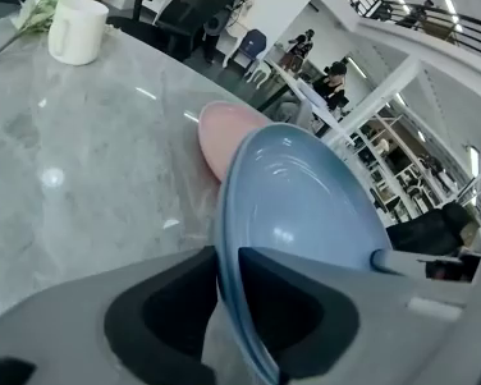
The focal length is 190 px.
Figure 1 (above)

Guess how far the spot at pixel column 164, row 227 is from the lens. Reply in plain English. 20.1 centimetres or so.
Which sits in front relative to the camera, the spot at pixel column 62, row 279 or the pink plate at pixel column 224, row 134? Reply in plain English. The spot at pixel column 62, row 279 is closest.
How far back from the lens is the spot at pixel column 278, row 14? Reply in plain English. 238.7 centimetres from the camera.
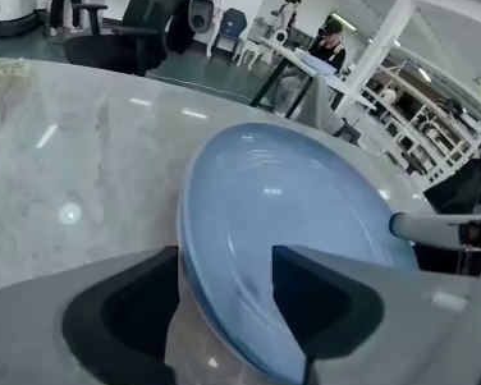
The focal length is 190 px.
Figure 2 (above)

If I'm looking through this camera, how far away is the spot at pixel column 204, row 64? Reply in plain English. The spot at pixel column 204, row 64 sits about 225.4 centimetres away.
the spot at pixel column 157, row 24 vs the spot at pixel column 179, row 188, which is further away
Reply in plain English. The farther one is the spot at pixel column 157, row 24.
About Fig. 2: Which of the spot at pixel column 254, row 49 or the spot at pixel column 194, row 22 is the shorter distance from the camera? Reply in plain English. The closer one is the spot at pixel column 194, row 22.
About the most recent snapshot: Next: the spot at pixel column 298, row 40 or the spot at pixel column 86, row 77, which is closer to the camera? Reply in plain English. Going with the spot at pixel column 86, row 77.
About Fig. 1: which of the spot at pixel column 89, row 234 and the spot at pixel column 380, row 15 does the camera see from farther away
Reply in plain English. The farther one is the spot at pixel column 380, row 15.
